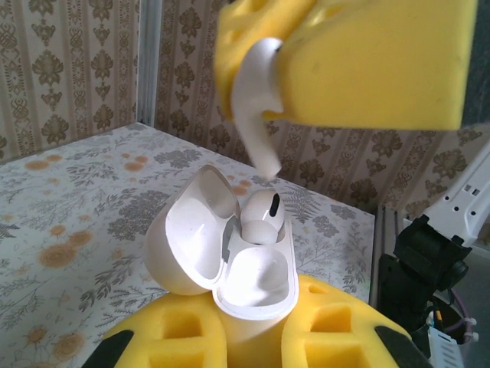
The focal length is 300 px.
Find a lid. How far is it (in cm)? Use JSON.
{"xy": [187, 237], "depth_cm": 7.3}
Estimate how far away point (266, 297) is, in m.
0.074
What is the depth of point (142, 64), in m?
0.849
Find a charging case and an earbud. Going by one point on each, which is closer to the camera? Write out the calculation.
Charging case: pixel (197, 253), depth ≈ 7.3 cm
Earbud: pixel (262, 212), depth ≈ 9.7 cm
Comparison: 7.3 < 9.7
Closer: charging case
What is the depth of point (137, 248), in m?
0.462
